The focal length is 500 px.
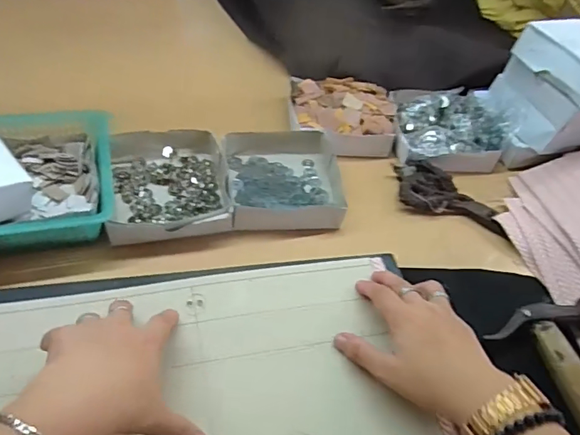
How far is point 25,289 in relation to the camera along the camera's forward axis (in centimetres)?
47.3

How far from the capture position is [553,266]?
573 millimetres

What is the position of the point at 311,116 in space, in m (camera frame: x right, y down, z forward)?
(0.029, -0.134, 0.665)

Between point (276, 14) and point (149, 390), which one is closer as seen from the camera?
point (149, 390)

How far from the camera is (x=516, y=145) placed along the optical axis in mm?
684

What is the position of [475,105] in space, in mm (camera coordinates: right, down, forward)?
(258, -155, 696)

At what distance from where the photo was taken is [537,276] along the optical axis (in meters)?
0.569

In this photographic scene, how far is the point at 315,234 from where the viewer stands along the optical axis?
588mm

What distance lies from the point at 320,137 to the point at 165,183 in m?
0.201

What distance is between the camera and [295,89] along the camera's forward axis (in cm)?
70.3

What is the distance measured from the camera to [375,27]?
780 millimetres

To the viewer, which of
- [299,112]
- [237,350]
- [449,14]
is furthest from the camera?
[449,14]

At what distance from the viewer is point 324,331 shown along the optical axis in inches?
18.12

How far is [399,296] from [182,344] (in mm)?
199

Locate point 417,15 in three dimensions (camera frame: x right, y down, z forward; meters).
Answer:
(0.229, -0.364, 0.903)

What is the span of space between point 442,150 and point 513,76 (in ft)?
0.514

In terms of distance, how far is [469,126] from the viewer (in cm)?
68.7

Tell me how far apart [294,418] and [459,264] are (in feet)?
0.953

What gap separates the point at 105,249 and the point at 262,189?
19.3 centimetres

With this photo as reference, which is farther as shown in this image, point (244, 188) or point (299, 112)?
point (299, 112)

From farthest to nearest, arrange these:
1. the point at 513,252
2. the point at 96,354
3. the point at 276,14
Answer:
the point at 276,14 > the point at 513,252 > the point at 96,354

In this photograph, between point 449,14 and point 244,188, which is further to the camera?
point 449,14

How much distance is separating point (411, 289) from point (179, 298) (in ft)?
0.709
